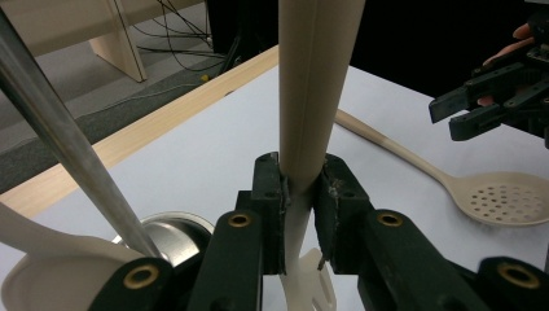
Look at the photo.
| farther of pixel <456, 78> and pixel <112, 83> | Pixel <112, 83> |
| true distance pixel <196, 25> to pixel <112, 83> | 0.736 m |
| pixel <139, 99> depth estimate | 1.641 m |
| pixel <456, 78> / pixel <139, 99> distance | 1.595 m |
| pixel <70, 178> camera range | 0.412 m |
| measured depth of pixel <446, 246> | 0.331 m |
| measured depth of pixel <518, 66> | 0.270 m |
